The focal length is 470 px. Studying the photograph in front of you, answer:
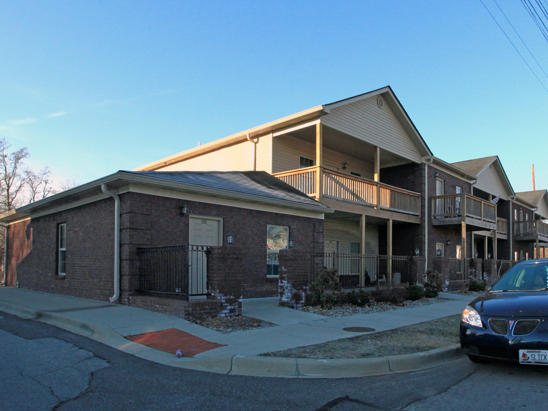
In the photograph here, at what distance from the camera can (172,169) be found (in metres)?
23.4

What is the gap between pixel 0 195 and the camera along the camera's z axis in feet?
149

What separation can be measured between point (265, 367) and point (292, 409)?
1397 mm

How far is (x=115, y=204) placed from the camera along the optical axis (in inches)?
438

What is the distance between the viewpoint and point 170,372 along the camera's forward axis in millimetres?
5946

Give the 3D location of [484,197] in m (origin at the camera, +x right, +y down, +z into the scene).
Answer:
(14.31, -0.55, 31.48)

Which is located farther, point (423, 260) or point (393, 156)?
point (393, 156)

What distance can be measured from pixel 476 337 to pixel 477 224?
1918 cm

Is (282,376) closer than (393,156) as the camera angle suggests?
Yes

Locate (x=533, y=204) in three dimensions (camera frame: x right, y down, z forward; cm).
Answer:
(2122, -5, 3781)

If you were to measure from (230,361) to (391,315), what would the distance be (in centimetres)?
621

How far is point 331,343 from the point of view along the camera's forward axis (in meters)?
7.51

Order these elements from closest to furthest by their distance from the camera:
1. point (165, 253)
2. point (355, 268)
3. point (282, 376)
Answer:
1. point (282, 376)
2. point (165, 253)
3. point (355, 268)

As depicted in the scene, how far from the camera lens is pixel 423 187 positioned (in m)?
21.8

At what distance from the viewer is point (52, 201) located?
546 inches

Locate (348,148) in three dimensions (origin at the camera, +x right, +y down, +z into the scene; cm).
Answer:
(318, -245, 1997)

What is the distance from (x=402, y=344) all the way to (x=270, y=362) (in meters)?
2.52

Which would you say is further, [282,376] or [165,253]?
[165,253]

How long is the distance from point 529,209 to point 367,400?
38.8m

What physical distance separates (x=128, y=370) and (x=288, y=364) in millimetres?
2047

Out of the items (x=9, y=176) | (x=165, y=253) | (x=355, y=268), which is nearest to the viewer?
(x=165, y=253)

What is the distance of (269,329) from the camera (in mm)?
8647

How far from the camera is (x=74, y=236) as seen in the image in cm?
1335
